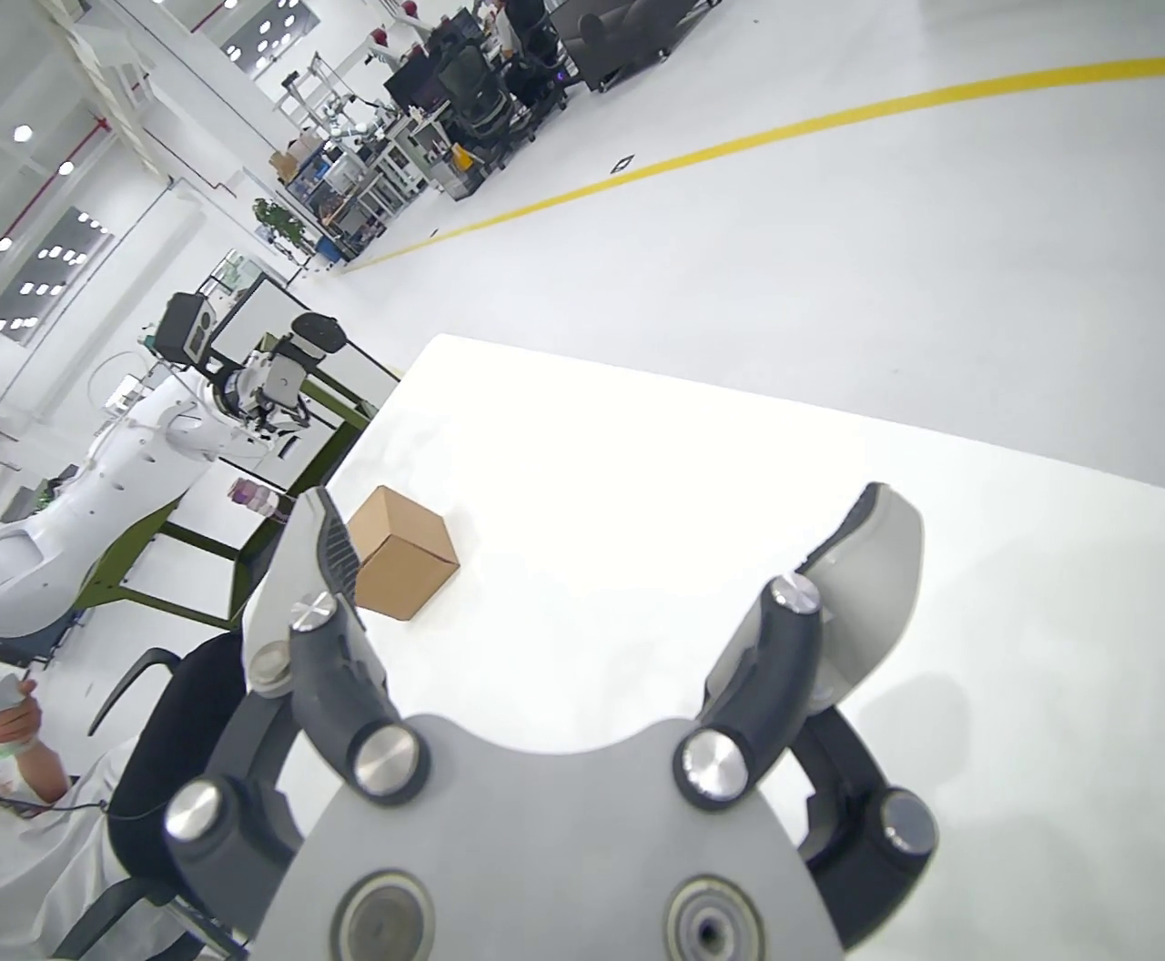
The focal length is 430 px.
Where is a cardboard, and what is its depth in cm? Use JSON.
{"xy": [402, 541], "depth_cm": 38.4}
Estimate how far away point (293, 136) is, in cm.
410.8
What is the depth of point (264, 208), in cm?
425.8
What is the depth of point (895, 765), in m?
0.17
